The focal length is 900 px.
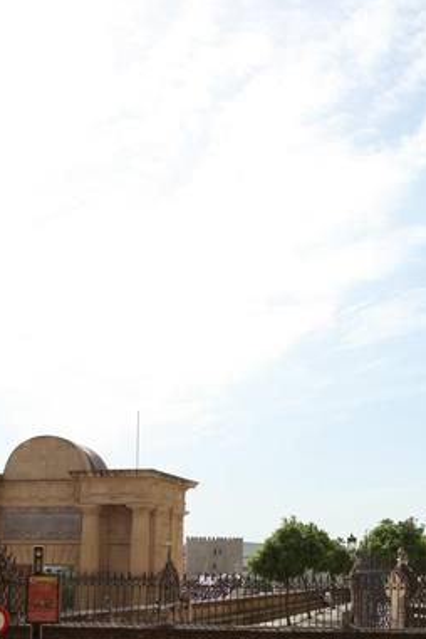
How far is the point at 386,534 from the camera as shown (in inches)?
3015

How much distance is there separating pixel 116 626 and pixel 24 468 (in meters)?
24.8

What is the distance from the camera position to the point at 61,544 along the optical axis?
38.8m

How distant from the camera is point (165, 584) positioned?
767 inches

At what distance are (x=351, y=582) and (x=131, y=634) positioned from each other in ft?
18.4

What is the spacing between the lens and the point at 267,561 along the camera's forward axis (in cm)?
6759

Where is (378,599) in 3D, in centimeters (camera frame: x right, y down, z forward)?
(365, 622, 1913)

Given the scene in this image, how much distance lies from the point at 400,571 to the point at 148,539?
67.1ft

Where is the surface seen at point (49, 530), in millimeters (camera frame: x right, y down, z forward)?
(-7045, 9191, 39055)

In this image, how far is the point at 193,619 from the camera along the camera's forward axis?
22282 mm

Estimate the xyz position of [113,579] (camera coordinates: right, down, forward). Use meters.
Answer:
(-2.11, 5.49, 18.76)

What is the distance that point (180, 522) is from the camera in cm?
4048

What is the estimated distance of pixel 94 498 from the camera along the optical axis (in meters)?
38.2

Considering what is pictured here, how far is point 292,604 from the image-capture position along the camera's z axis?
2408 centimetres

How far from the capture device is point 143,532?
37167mm
